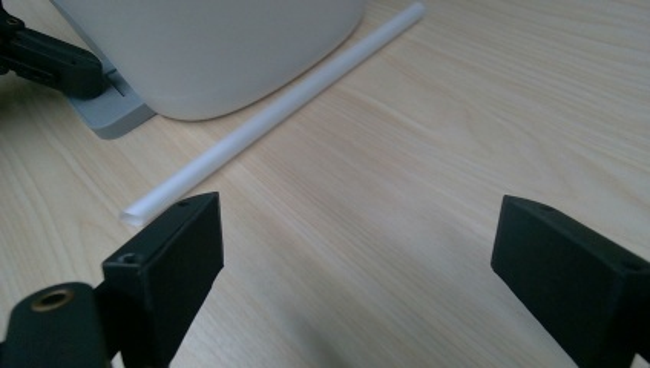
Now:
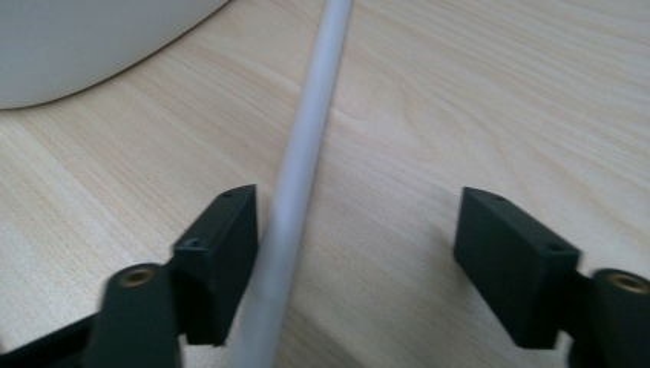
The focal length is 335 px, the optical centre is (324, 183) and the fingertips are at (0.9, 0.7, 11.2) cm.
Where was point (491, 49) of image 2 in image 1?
[538, 80]
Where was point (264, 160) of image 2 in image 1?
[364, 154]
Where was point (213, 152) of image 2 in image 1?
[330, 149]
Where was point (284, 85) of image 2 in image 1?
[378, 105]
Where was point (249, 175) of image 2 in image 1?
[354, 163]
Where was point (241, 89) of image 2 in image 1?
[347, 108]
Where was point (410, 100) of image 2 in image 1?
[472, 117]
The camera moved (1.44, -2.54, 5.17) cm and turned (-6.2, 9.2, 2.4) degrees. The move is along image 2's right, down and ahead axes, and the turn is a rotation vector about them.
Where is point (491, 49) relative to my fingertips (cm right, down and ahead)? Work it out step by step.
Match in image 1: (538, 80)
Lens distortion: small, but the parallax is too slight for a reliable depth
Estimated depth ≈ 14.8 cm
Right of the camera = (x - centre x) · depth / focal length = (491 - 324) · 14.8 / 335 = 7.4 cm
Down from the camera = (y - centre y) · depth / focal length = (49 - 183) · 14.8 / 335 = -5.9 cm
Offset = (right, down, depth) - fingertips = (7.4, -5.9, 14.8) - (0.9, 0.7, 11.2) = (6.5, -6.6, 3.6) cm
Would closing now pinch that exact spot? no
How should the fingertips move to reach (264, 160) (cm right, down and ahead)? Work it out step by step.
Match in image 1: (364, 154)
Lens distortion: small
With the camera's turn undone = (364, 154) rotated by (6.2, -9.2, -2.4) degrees = (308, 117)
Disparity in x = 308 - 264 = 44 px
Pixels from centre = 308 - 324 = -16 px
Depth = (focal length · move right - pixels from centre · move ahead) / disparity = (335 · 1.44 - (-16) · 5.17) / 44 = (482.4 - (-82.72)) / 44 = 565.12 / 44 = 12.8 cm
Right of the camera = (x - centre x) · depth / focal length = (264 - 324) · 12.8 / 335 = -2.3 cm
Down from the camera = (y - centre y) · depth / focal length = (160 - 183) · 12.8 / 335 = -0.9 cm
Offset = (right, down, depth) - fingertips = (-2.3, -0.9, 12.8) - (0.9, 0.7, 11.2) = (-3.2, -1.6, 1.6) cm
Would closing now pinch that exact spot? no
